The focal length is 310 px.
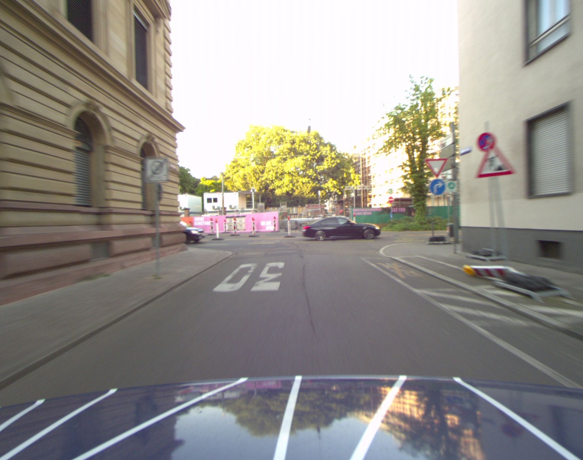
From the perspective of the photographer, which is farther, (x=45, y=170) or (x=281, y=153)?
(x=281, y=153)

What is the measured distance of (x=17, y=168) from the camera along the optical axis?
20.2 ft

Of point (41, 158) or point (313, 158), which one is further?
point (313, 158)

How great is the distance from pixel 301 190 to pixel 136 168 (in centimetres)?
4639

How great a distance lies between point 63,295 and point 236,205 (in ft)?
127

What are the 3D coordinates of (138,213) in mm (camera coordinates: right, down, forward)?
(-5309, -580, 10849)

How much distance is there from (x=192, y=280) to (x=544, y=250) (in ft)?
30.1

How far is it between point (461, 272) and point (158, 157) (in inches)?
450

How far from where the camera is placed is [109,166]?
9139mm

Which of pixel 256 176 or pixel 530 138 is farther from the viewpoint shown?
pixel 256 176

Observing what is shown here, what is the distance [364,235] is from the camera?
19.1m

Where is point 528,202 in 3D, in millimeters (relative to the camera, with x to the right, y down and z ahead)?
(6131, -728, 7780)

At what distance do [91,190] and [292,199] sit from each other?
47233mm

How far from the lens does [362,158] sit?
66180 mm

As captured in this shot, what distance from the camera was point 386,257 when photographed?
12457mm

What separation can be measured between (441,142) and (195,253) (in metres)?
13.4

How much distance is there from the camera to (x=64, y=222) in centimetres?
731

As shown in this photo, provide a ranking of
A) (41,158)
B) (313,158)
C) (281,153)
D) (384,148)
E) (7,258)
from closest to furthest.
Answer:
(7,258)
(41,158)
(384,148)
(281,153)
(313,158)

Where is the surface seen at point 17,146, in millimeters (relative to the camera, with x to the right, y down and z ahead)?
(-5399, -1664, 6195)

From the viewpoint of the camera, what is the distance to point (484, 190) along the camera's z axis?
31.9 feet

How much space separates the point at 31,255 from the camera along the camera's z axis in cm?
637

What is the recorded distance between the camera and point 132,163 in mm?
10534

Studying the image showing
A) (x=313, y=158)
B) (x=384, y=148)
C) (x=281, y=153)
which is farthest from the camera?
(x=313, y=158)
